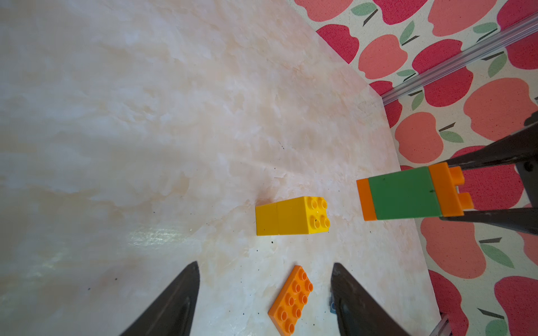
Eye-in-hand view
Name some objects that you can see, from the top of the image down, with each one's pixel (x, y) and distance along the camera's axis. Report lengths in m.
1. orange toy brick: [366, 198]; 0.156 m
2. yellow toy block: [303, 215]; 0.176 m
3. orange toy brick: [285, 312]; 0.202 m

